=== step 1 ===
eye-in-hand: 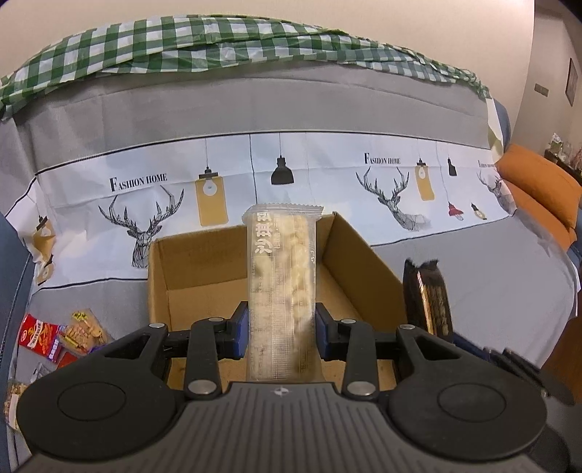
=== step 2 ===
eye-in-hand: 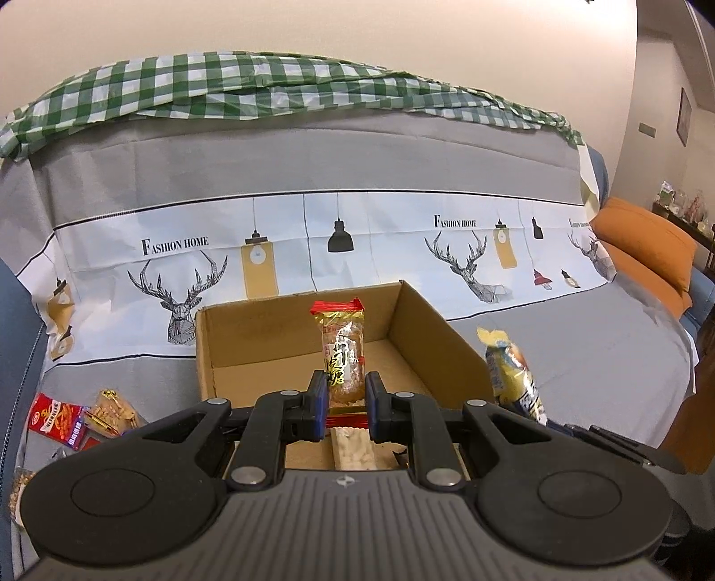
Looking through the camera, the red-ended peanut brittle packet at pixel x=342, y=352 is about 6.0 inches away.
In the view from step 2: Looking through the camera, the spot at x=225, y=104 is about 18.8 inches away.
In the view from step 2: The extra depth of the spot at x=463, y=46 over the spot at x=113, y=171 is 10.2 inches.
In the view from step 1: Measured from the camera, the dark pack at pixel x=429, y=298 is 6.6 inches away.
